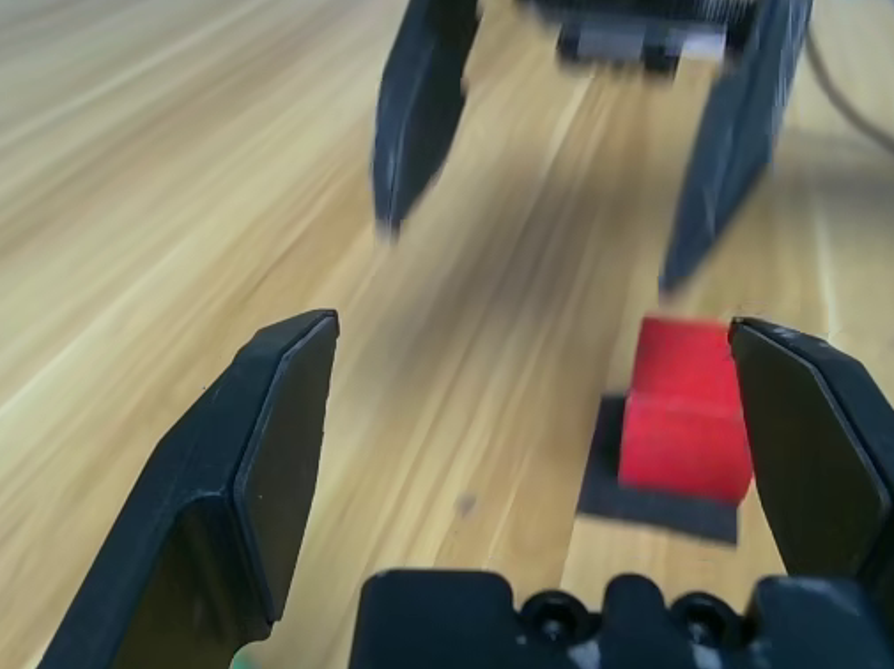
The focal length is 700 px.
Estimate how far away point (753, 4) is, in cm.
17.6
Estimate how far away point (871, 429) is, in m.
0.086
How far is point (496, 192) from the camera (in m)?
0.391
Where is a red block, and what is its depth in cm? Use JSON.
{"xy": [684, 423], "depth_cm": 20.7}
